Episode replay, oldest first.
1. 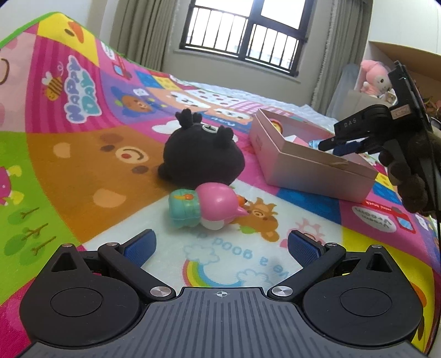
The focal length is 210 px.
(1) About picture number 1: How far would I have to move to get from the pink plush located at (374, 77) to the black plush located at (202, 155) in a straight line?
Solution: Roughly 1.844m.
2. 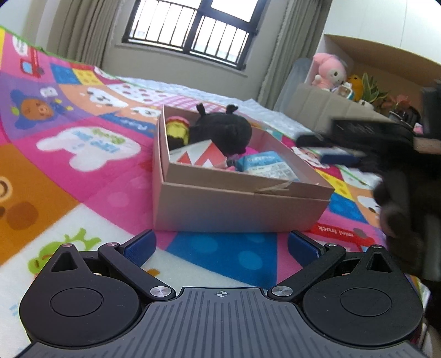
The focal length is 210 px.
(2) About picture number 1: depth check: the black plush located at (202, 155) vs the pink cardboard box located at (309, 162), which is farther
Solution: The pink cardboard box.
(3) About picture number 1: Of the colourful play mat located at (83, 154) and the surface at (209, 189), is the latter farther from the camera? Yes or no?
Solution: No.
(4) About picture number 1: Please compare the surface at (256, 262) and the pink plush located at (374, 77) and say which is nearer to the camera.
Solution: The surface at (256, 262).
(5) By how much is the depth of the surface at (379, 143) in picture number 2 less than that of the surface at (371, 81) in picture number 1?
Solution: 1.111m.
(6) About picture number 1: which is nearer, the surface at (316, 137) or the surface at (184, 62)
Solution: The surface at (316, 137).
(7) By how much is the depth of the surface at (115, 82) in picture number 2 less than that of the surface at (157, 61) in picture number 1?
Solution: 1.087m.
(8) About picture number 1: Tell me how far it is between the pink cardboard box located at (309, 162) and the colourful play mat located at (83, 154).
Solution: Roughly 0.304m.
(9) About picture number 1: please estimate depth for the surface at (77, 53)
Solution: Roughly 0.270m.
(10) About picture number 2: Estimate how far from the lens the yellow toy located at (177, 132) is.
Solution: Roughly 0.278m.
